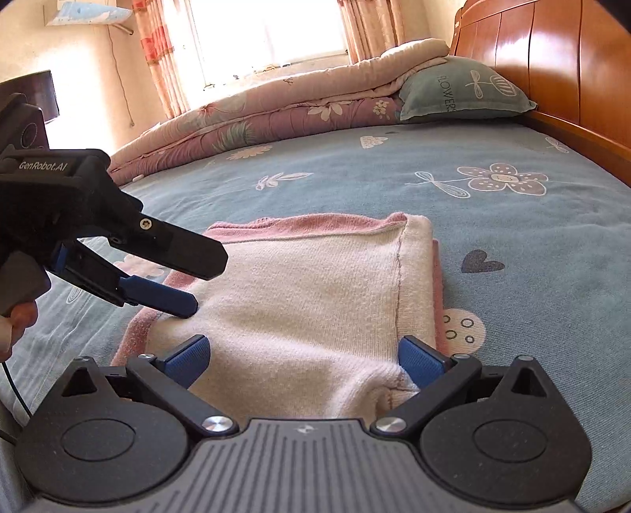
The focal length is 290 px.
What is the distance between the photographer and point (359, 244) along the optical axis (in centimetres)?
21.4

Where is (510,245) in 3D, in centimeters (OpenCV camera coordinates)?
(20.1, -2.6, 23.9)

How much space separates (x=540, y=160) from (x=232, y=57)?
105.13 inches

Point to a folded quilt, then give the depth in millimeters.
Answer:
(276, 115), 906 millimeters

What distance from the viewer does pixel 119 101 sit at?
1.939 m

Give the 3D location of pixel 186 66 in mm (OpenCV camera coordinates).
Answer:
(-1089, -1854, 2041)

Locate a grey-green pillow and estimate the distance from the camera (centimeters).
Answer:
[462, 91], 63.2 centimeters

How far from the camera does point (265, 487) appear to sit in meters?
0.040

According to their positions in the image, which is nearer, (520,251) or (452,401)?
(452,401)

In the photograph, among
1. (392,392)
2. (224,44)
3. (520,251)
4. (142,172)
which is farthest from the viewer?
(224,44)

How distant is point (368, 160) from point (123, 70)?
2.822 m

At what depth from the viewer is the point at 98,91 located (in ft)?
5.473

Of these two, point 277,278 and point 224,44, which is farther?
point 224,44

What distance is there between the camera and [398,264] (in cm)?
18.4

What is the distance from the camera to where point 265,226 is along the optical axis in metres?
0.312

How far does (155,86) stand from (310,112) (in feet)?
7.289

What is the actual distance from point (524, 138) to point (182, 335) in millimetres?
809

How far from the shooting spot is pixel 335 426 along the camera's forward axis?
0.058m

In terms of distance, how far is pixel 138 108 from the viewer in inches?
85.33
